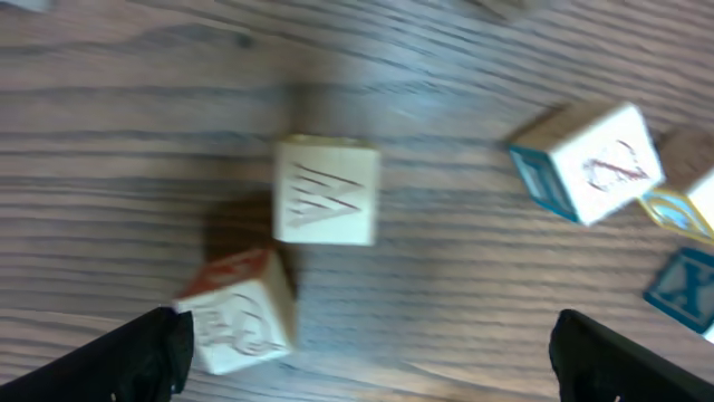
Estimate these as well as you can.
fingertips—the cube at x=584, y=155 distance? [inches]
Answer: Approx. 3.5 inches
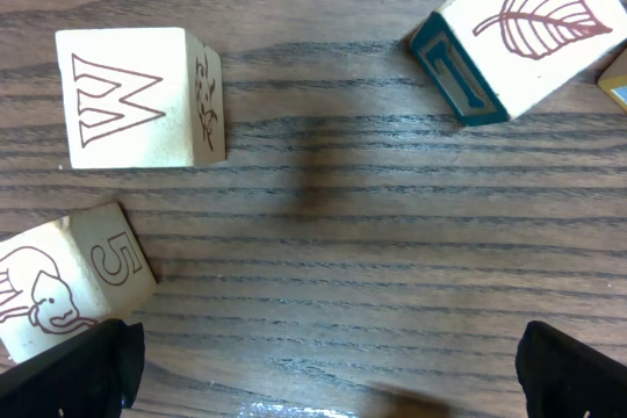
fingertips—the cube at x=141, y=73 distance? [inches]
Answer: Approx. 3.0 inches
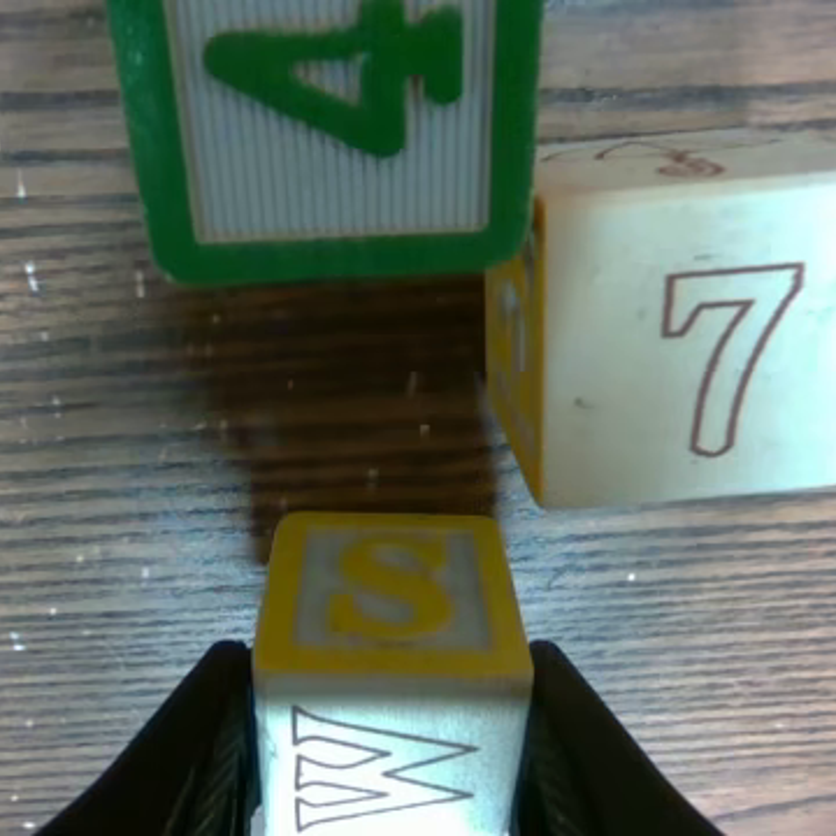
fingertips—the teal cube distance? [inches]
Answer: Approx. 2.7 inches
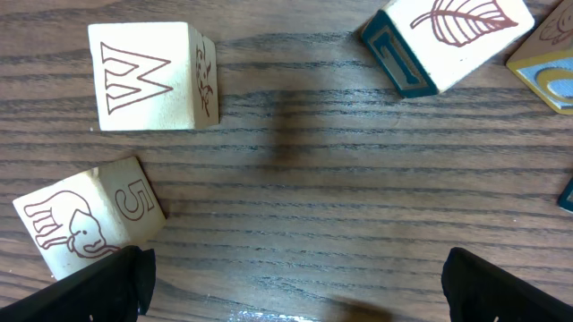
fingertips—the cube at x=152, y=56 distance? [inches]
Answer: Approx. 3.0 inches
